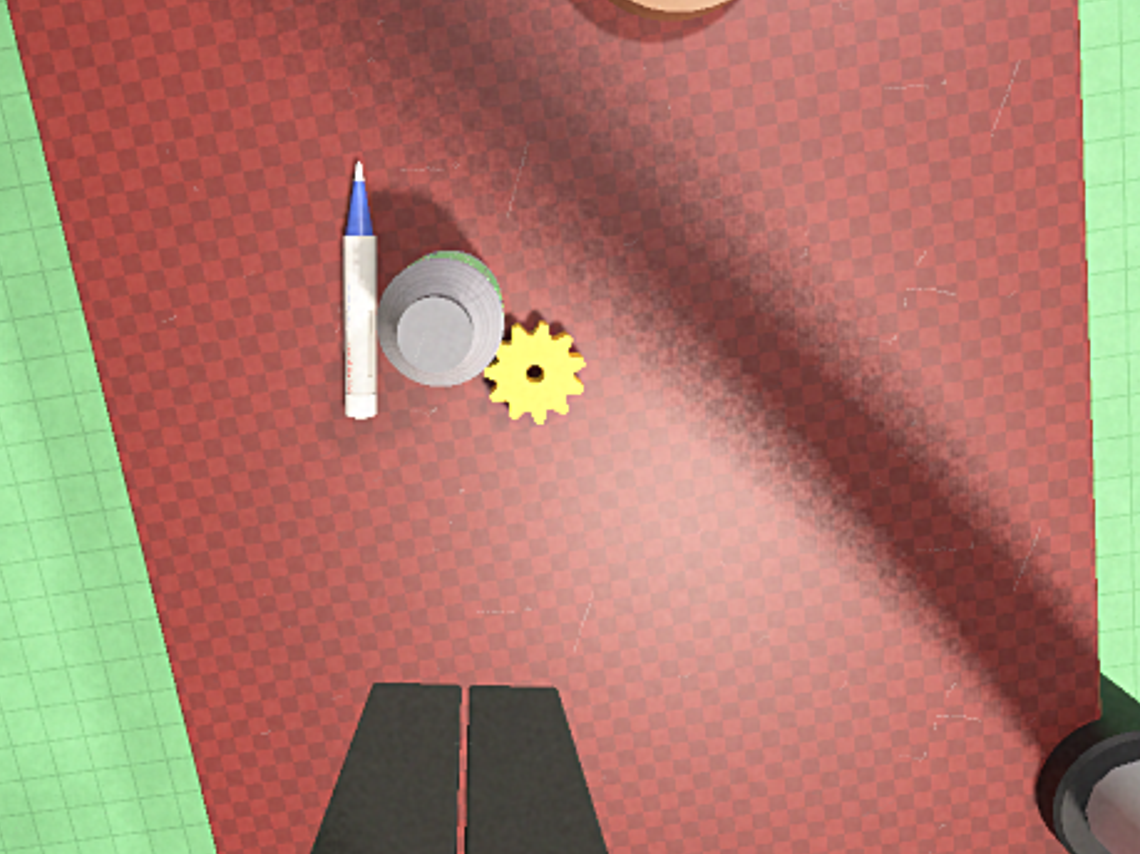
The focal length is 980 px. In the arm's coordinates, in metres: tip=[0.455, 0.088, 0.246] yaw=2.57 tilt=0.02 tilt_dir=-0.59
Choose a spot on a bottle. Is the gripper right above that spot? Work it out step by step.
Bottle: pixel (440, 319)
Spot straight below the gripper: (487, 337)
Gap right in the image ~ -0.018 m
Gap up in the image ~ 0.011 m
Image right, in the arm's axes = (cos(yaw), sin(yaw)) = (cos(2.57), sin(2.57)) = (-0.841, 0.541)
Image up, in the arm's axes = (-sin(yaw), cos(yaw)) = (-0.541, -0.841)
Move = gap right * image right + gap up * image up = -0.018 * (-0.841, 0.541) + 0.011 * (-0.541, -0.841) = (0.009, -0.019) m
Goal = tip + move = (0.455, 0.088) + (0.009, -0.019) = (0.464, 0.069) m
Length of the move = sqrt(0.009**2 + (-0.019)**2) = 0.021 m
Lined up (within 0.02 m)? 0.021 >= 0.02, so no
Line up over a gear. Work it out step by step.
Gear: pixel (542, 386)
Spot straight below the gripper: (487, 337)
Gap right in the image ~ 0.029 m
Gap up in the image ~ -0.034 m
Image right, in the arm's axes = (cos(yaw), sin(yaw)) = (cos(2.57), sin(2.57)) = (-0.841, 0.541)
Image up, in the arm's axes = (-sin(yaw), cos(yaw)) = (-0.541, -0.841)
Move = gap right * image right + gap up * image up = 0.029 * (-0.841, 0.541) + (-0.034) * (-0.541, -0.841) = (-0.006, 0.044) m
Goal = tip + move = (0.455, 0.088) + (-0.006, 0.044) = (0.449, 0.132) m
Length of the move = sqrt((-0.006)**2 + 0.044**2) = 0.044 m
Already lined up (within 0.02 m)? 0.044 >= 0.02, so no
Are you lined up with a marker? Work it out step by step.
Marker: pixel (358, 306)
Spot straight below the gripper: (487, 337)
Gap right in the image ~ -0.065 m
Gap up in the image ~ 0.003 m
Image right, in the arm's axes = (cos(yaw), sin(yaw)) = (cos(2.57), sin(2.57)) = (-0.841, 0.541)
Image up, in the arm's axes = (-sin(yaw), cos(yaw)) = (-0.541, -0.841)
Move = gap right * image right + gap up * image up = -0.065 * (-0.841, 0.541) + 0.003 * (-0.541, -0.841) = (0.053, -0.038) m
Goal = tip + move = (0.455, 0.088) + (0.053, -0.038) = (0.508, 0.050) m
Length of the move = sqrt(0.053**2 + (-0.038)**2) = 0.065 m
Lined up (within 0.02 m)? 0.065 >= 0.02, so no
